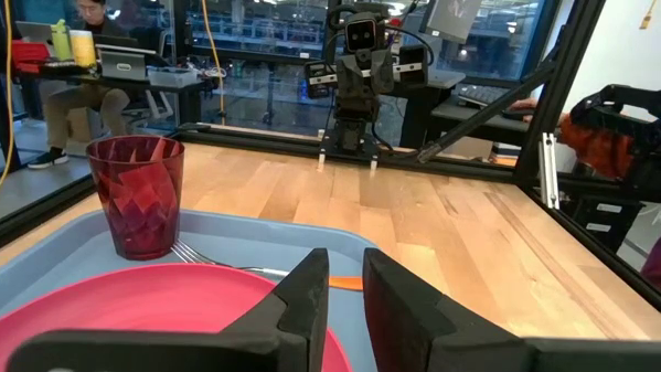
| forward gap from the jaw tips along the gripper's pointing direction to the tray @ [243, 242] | 28.2cm |
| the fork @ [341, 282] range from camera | 36.6cm |
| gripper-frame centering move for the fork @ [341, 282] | 2.0cm right, 14.6cm down |
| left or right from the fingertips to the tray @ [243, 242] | left |
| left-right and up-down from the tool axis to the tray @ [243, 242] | 9.1cm left, 13.2cm down |
